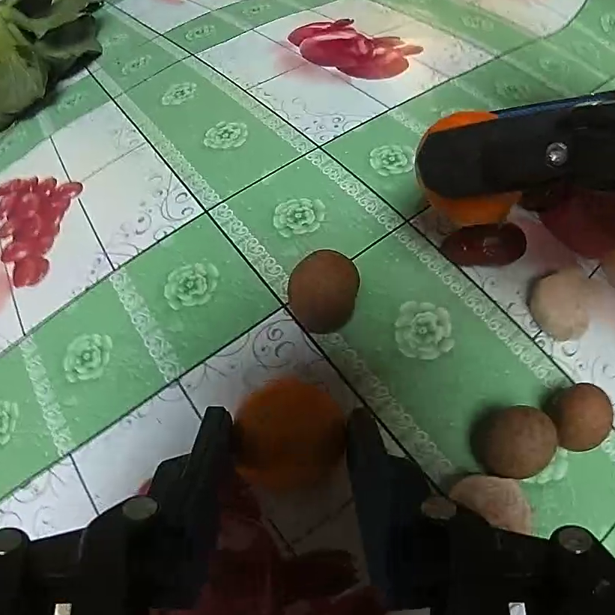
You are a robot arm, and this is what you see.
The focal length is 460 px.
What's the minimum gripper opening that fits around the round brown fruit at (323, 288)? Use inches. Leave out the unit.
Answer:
0.8
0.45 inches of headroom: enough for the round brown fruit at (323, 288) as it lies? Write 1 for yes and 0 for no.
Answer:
0
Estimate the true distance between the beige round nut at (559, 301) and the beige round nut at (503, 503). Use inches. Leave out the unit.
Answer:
2.7
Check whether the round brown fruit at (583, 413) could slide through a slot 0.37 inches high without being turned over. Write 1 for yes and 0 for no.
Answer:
0
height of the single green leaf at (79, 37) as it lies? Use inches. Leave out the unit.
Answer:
1.1
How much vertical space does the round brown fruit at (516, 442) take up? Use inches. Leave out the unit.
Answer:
0.8
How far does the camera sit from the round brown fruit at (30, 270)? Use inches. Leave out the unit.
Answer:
7.3
